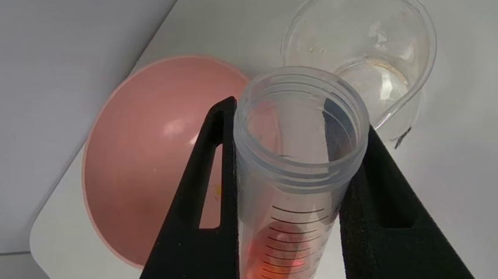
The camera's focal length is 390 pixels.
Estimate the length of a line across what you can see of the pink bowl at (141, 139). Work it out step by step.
True span ~ 14.2 cm
Edges: (97, 231), (197, 56)
Apparent span = sqrt((197 - 97)**2 + (231 - 56)**2) = 202 px
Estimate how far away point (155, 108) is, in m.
0.314
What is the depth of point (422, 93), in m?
0.293
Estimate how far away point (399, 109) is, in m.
0.291
